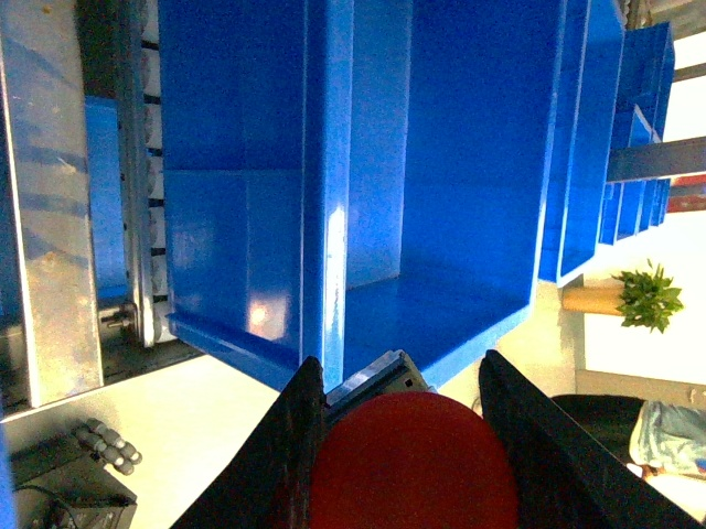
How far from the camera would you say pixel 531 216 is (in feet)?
1.663

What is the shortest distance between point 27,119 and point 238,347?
180 millimetres

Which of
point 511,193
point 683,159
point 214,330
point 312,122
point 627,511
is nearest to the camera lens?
point 627,511

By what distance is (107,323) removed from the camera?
15.19 inches

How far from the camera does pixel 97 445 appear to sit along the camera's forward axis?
0.979 meters

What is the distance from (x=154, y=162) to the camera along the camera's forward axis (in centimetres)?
36.2

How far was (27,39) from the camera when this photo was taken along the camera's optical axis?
0.790 ft

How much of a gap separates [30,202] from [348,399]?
257 millimetres

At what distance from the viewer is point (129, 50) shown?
0.342m

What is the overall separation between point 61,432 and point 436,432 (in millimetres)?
1158

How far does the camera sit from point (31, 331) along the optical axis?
26.9 cm

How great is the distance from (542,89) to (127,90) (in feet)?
1.356

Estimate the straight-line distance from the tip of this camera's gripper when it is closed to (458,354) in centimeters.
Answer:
31.7

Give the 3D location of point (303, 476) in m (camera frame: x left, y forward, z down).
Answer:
(0.008, 0.071, 0.034)

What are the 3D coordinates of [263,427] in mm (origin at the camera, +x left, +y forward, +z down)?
(15, 73, 26)

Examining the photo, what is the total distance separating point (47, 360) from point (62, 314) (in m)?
0.030

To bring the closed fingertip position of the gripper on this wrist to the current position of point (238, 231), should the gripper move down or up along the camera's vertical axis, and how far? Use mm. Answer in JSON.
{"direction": "up", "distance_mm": 45}

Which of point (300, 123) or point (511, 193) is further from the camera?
point (511, 193)

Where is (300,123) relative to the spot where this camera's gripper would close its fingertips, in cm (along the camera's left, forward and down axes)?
(3.5, 12.0, -9.5)

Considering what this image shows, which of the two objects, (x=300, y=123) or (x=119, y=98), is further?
(x=119, y=98)

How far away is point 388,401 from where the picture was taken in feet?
0.264

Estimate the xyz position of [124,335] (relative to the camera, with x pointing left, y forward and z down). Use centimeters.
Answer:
(20.5, 39.2, 5.9)

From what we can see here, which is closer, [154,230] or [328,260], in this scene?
[328,260]

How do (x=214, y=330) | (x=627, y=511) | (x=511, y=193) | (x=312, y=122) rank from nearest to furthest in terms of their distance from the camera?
(x=627, y=511) < (x=312, y=122) < (x=214, y=330) < (x=511, y=193)

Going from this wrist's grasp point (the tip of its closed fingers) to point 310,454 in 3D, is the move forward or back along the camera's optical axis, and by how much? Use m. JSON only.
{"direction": "back", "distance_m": 0.027}

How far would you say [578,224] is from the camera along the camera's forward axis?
91.5 cm

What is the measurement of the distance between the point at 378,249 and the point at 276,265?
0.324 meters
